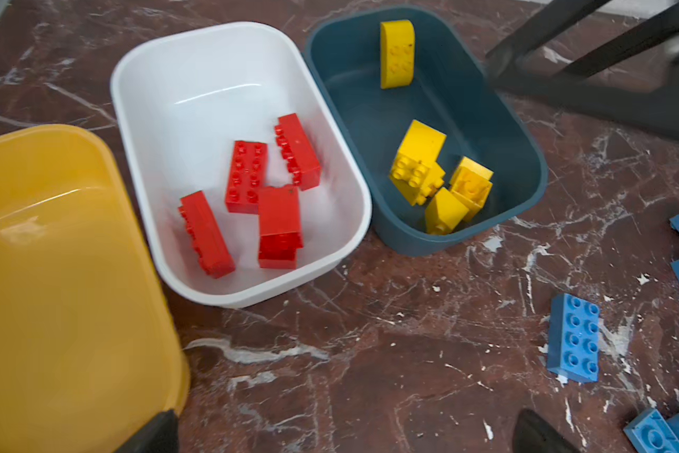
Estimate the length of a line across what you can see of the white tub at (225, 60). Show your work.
True span ≈ 16.4 cm
Edge pixels: (136, 192), (339, 130)
Span in pixels = √((339 − 136)² + (192 − 130)²) = 212 px
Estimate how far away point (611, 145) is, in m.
0.42
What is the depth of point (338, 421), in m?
0.28
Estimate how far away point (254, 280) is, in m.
0.31
